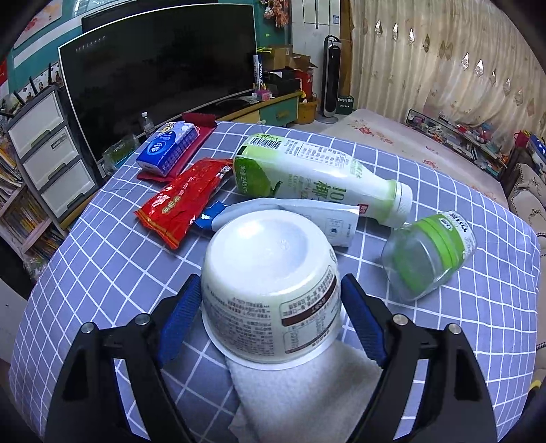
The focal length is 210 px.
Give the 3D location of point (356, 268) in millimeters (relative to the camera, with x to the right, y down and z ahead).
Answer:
(64, 34, 147)

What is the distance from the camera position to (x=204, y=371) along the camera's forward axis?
10.3cm

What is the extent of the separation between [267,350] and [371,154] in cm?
21.2

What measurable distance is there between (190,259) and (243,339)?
90 millimetres

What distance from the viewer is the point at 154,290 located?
0.458ft

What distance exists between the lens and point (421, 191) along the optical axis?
0.584 feet

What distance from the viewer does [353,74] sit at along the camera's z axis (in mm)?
1917

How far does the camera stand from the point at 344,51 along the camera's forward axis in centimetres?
162.5

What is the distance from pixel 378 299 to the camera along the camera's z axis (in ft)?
0.275

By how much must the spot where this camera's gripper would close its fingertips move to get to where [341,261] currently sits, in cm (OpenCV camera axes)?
(5.2, -0.7, 2.3)

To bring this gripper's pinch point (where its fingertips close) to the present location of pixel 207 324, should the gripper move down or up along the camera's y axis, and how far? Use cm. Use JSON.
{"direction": "down", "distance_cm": 2.5}

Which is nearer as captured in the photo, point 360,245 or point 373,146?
point 360,245

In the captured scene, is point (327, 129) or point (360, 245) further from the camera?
point (327, 129)

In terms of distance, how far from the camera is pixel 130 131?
1021 mm

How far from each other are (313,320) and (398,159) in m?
0.204

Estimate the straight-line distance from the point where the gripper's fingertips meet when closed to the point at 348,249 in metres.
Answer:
0.068

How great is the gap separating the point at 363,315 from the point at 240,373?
75mm

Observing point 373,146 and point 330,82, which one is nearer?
point 373,146

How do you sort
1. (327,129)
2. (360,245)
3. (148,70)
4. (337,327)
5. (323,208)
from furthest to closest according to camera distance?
(327,129) > (148,70) > (360,245) > (323,208) > (337,327)

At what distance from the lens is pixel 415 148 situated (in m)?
1.347

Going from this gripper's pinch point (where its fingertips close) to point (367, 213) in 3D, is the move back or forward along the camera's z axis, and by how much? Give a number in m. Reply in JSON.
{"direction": "forward", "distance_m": 0.027}

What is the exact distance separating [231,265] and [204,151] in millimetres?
203

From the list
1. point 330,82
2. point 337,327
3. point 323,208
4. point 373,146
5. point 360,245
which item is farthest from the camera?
point 330,82

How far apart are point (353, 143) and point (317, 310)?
0.652ft

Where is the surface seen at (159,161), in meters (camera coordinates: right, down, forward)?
(-0.129, -0.071, 0.211)

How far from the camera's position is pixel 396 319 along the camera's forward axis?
0.068 metres

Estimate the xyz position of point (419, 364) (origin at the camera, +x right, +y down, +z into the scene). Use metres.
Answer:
(0.103, 0.098, 0.092)
